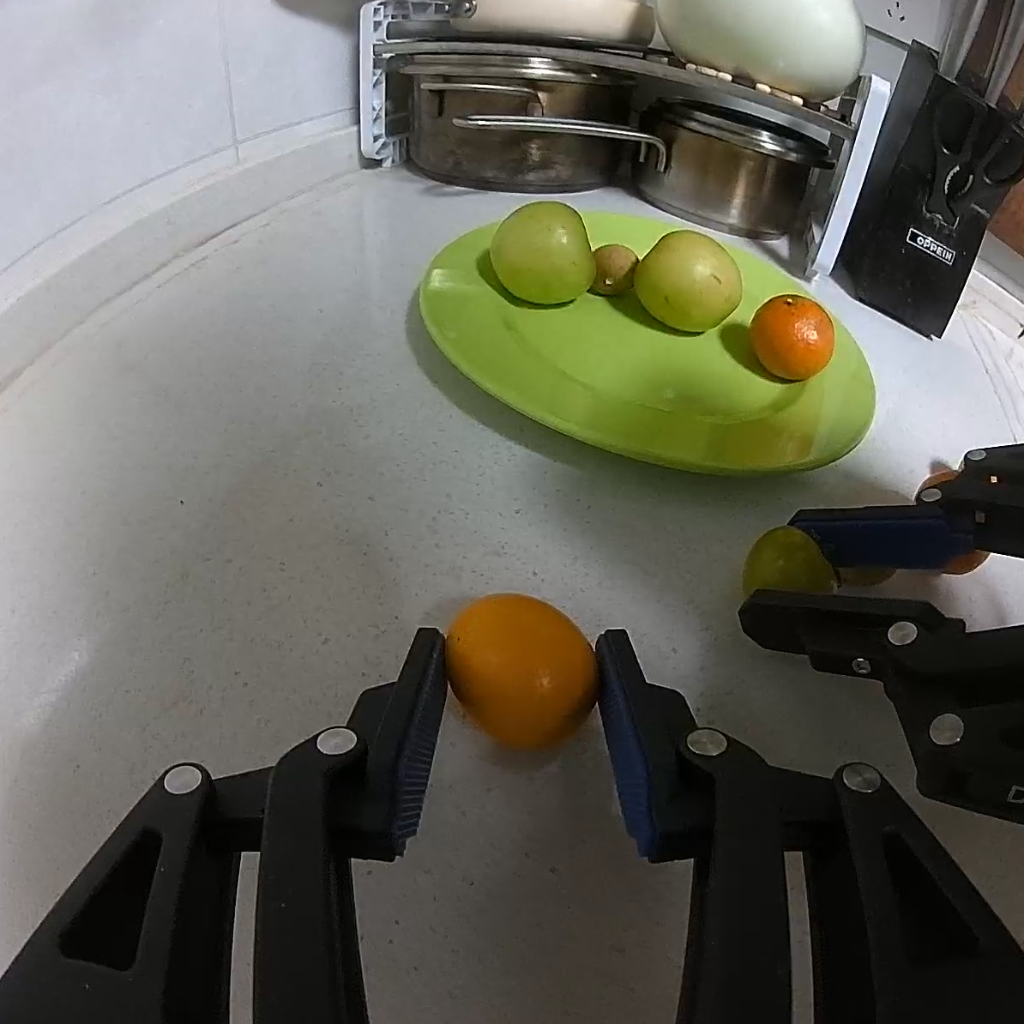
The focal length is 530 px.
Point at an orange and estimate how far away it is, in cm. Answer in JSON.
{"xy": [523, 670], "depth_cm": 10.4}
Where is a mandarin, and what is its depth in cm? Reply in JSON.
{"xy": [791, 337], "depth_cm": 19.9}
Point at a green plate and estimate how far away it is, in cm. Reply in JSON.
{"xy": [613, 408], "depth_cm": 18.0}
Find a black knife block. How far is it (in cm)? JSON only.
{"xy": [935, 245], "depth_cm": 25.6}
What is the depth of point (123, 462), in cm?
16.7
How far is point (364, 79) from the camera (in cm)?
31.9
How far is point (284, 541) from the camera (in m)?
0.153
